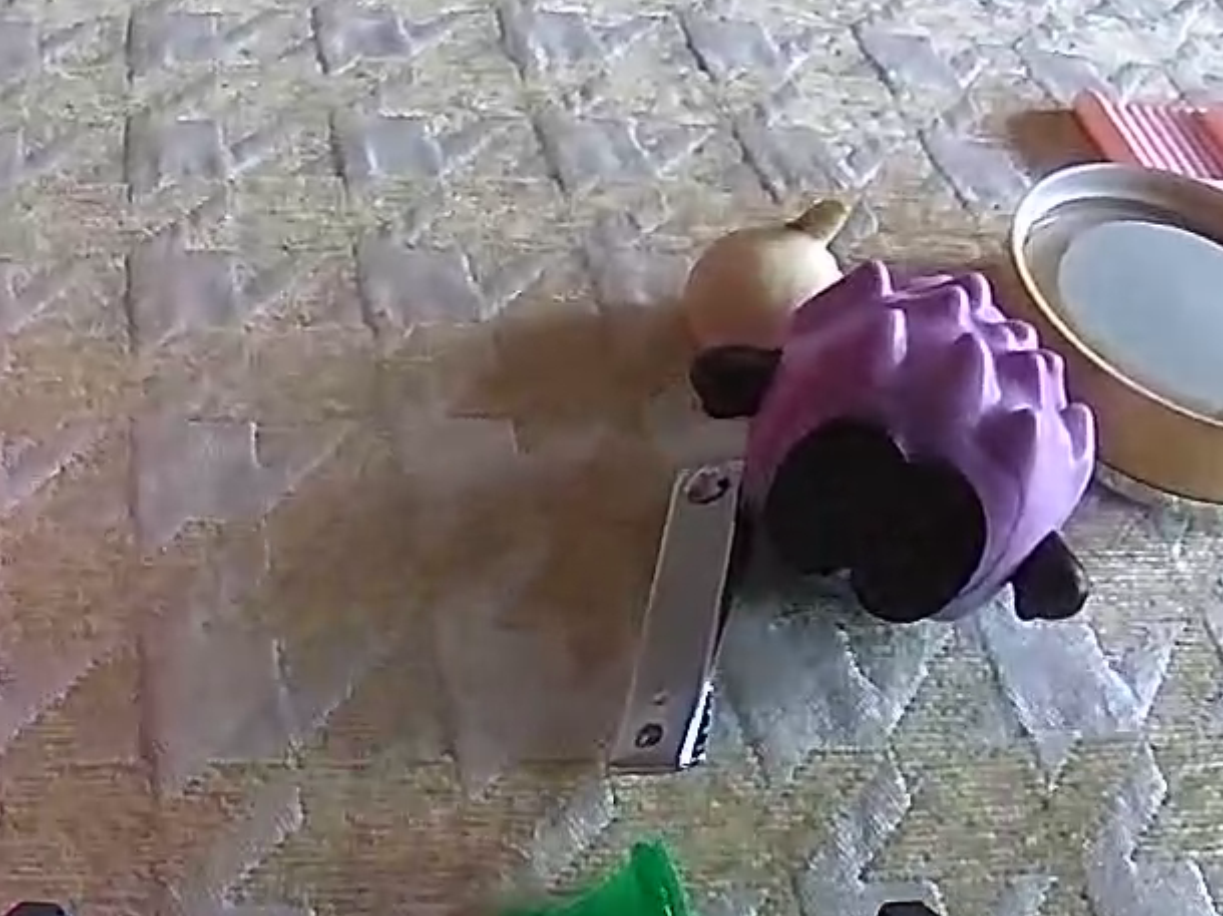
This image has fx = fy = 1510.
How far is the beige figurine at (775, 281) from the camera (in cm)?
26.7
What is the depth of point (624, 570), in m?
0.236
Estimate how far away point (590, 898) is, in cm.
19.0
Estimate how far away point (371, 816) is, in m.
0.206
